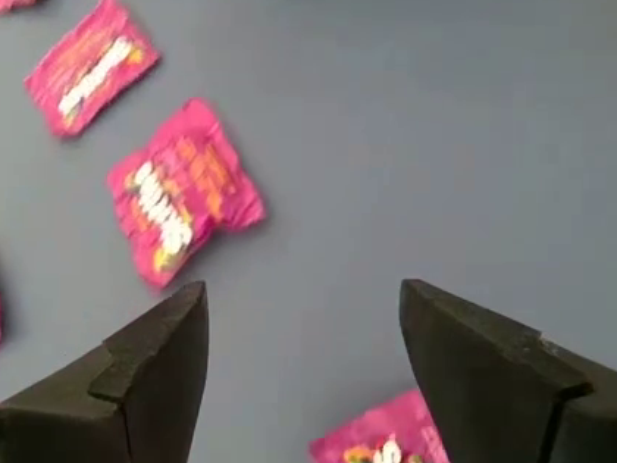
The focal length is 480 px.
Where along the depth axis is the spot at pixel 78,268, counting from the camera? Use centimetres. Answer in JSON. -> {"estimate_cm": 24.2}
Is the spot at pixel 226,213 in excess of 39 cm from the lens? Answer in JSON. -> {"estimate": false}
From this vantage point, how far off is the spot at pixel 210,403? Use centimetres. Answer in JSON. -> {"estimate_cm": 20.1}
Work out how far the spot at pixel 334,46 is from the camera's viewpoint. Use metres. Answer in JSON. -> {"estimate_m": 0.241}
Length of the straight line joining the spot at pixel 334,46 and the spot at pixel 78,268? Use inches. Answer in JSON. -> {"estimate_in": 6.9}
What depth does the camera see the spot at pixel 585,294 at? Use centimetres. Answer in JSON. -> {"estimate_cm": 17.9}
